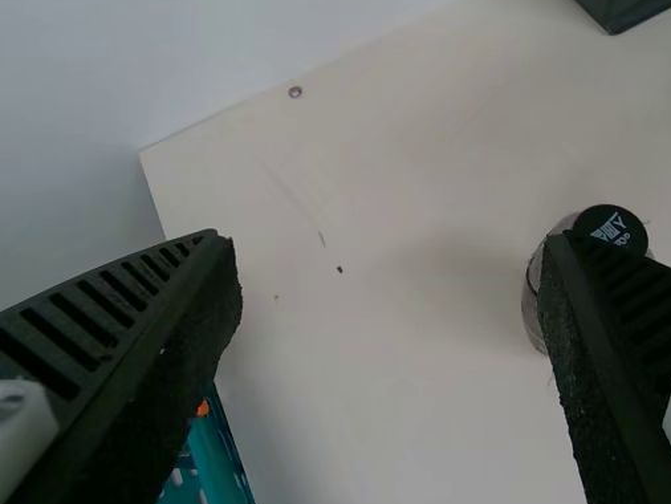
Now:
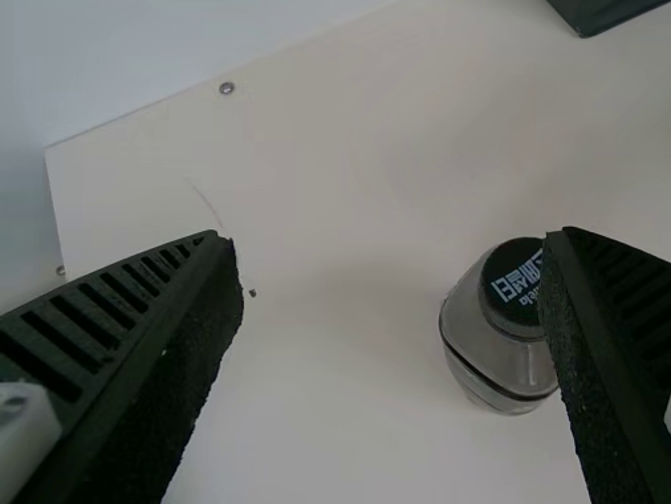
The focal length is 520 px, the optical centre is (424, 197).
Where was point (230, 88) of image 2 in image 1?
[298, 91]
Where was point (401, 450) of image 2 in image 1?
[481, 393]
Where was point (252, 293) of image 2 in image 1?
[340, 270]
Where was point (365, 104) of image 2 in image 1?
[421, 101]
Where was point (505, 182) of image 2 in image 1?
[552, 165]
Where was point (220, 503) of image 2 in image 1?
[333, 441]
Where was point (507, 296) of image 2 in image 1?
hidden
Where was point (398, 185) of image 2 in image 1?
[458, 171]
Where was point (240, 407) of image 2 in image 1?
[341, 364]
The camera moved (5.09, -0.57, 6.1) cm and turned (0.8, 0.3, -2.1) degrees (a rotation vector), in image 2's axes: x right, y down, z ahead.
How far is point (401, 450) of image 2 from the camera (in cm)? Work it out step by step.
In image 1: (481, 393)
Lens distortion: small
With the camera's turn undone = (481, 393) rotated by (-0.8, -0.3, 2.1) degrees = (471, 403)
Parallax in x = 471 - 401 = 70 px
Pixels from centre = 471 - 424 = 47 px
Depth = (focal length * move right - pixels from centre * move ahead) / parallax = (520 * 5.09 - 47 * 6.1) / 70 = (2646.8 - 286.7) / 70 = 2360.1 / 70 = 33.7 cm
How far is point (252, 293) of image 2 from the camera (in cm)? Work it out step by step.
In image 1: (340, 270)
Lens distortion: small
With the camera's turn undone = (340, 270) rotated by (-0.8, -0.3, 2.1) degrees = (334, 274)
Parallax in x = 334 - 252 = 82 px
Pixels from centre = 334 - 424 = -90 px
Depth = (focal length * move right - pixels from centre * move ahead) / parallax = (520 * 5.09 - (-90) * 6.1) / 82 = (2646.8 - (-549)) / 82 = 3195.8 / 82 = 39.0 cm
